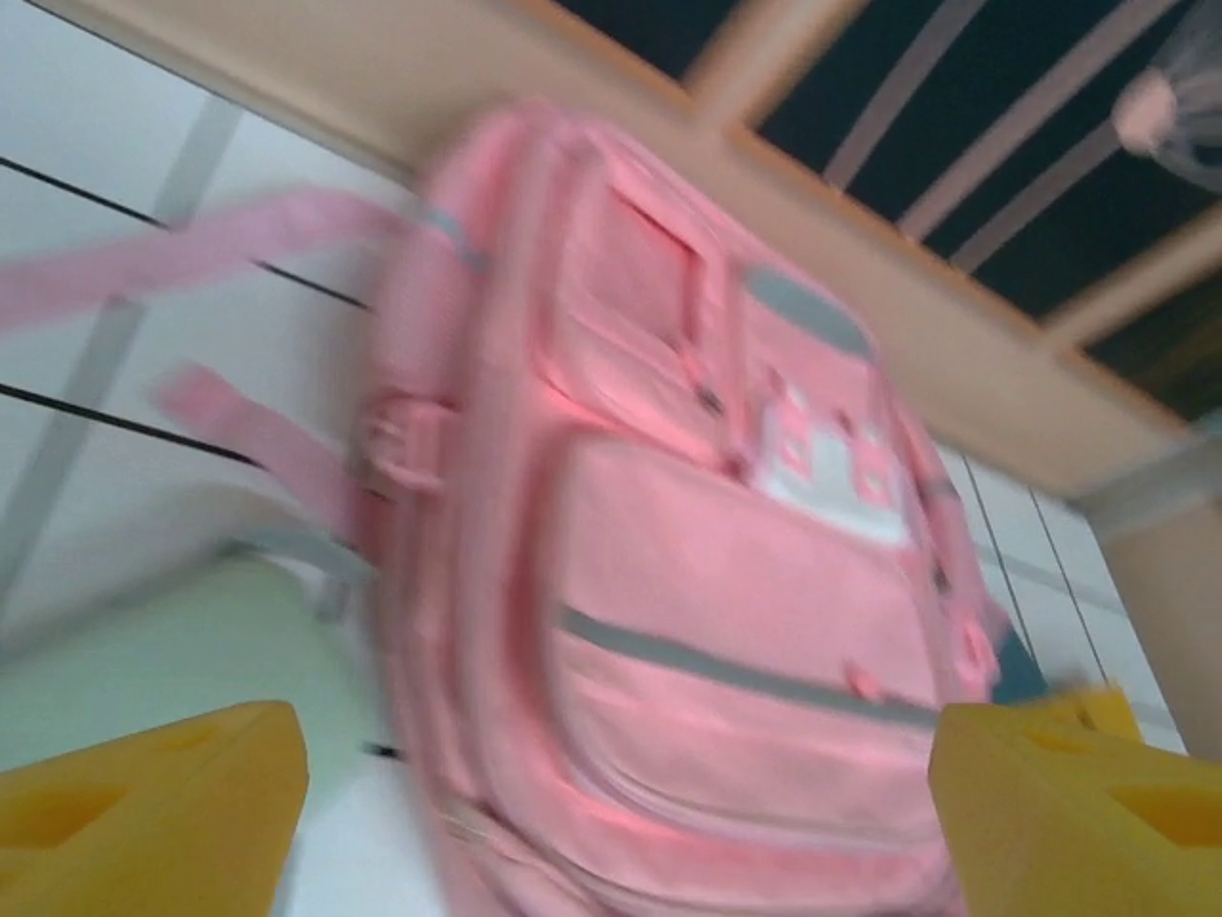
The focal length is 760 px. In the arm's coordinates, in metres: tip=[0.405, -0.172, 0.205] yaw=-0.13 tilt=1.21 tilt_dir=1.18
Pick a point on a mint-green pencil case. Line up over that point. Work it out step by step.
Mint-green pencil case: pixel (172, 650)
Going straight down, the gripper lands at: (299, 884)
Gap right in the image: about -0.044 m
Gap up in the image: about 0.057 m
Image right, in the arm's axes = (cos(yaw), sin(yaw)) = (cos(-0.13), sin(-0.13)) = (0.992, -0.130)
Image up, in the arm's axes = (-sin(yaw), cos(yaw)) = (0.130, 0.992)
Move = gap right * image right + gap up * image up = -0.044 * (0.992, -0.130) + 0.057 * (0.130, 0.992) = (-0.036, 0.062) m
Target = tip + move = (0.405, -0.172) + (-0.036, 0.062) = (0.369, -0.110) m
Length of the move = sqrt((-0.036)^2 + 0.062^2) = 0.072 m
Lined up to begin with (within 0.02 m)? 0.072 >= 0.02, so no
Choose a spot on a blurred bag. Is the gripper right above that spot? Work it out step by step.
Blurred bag: pixel (688, 574)
Going straight down, the gripper lands at: (299, 884)
Gap right in the image: about 0.126 m
Gap up in the image: about 0.125 m
Image right, in the arm's axes = (cos(yaw), sin(yaw)) = (cos(-0.13), sin(-0.13)) = (0.992, -0.130)
Image up, in the arm's axes = (-sin(yaw), cos(yaw)) = (0.130, 0.992)
Move = gap right * image right + gap up * image up = 0.126 * (0.992, -0.130) + 0.125 * (0.130, 0.992) = (0.141, 0.108) m
Target = tip + move = (0.405, -0.172) + (0.141, 0.108) = (0.546, -0.064) m
Length of the move = sqrt(0.141^2 + 0.108^2) = 0.178 m
Lined up (within 0.02 m)? 0.178 >= 0.02, so no
